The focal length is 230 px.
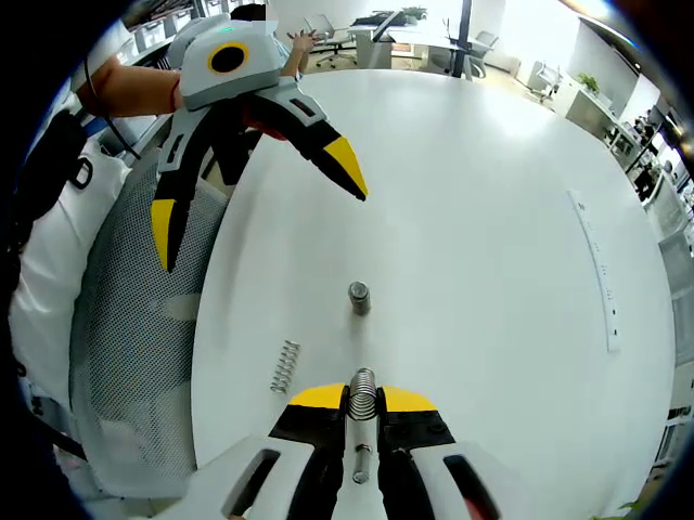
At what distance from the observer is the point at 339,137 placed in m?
0.14

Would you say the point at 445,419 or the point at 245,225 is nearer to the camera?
the point at 445,419

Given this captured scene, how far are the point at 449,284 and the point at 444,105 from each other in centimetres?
39.0

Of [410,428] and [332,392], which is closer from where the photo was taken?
[410,428]

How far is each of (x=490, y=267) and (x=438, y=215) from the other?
0.280ft

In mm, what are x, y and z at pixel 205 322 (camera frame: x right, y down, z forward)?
(-174, 53, 221)

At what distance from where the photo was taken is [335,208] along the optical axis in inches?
10.31

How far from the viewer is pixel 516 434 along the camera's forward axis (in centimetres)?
15.7

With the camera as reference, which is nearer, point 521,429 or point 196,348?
point 521,429

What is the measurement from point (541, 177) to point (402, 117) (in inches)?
10.60

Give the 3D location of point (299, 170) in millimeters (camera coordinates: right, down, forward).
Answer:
(-79, -148, 290)

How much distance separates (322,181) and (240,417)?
0.30 meters

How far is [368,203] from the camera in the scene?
0.26 metres

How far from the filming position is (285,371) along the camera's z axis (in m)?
0.20

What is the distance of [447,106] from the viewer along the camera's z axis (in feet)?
1.14

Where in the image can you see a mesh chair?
(130, 358)

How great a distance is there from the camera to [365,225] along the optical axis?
0.822ft

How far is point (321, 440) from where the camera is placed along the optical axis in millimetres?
60
